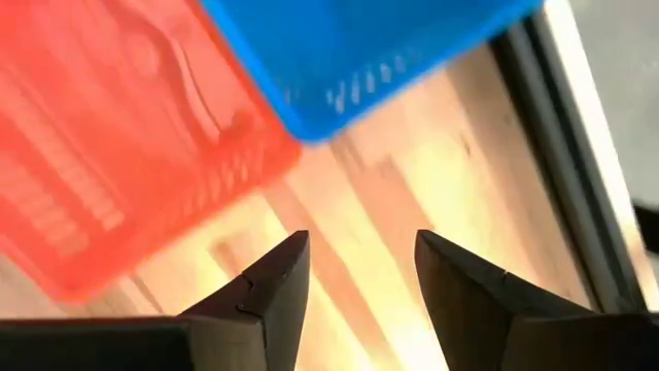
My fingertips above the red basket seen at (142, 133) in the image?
No.
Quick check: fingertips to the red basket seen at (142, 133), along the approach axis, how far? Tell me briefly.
69 millimeters in the pointing direction.
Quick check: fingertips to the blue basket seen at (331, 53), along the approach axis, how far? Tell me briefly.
80 millimeters in the pointing direction.
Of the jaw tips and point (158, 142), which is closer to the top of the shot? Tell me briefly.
Point (158, 142) is nearer the top of the shot than the jaw tips.
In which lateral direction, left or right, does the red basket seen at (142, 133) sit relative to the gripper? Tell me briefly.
Left, judging by the image.
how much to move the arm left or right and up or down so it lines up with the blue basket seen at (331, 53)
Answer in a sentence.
I'd say 13 millimeters to the left and 59 millimeters up.
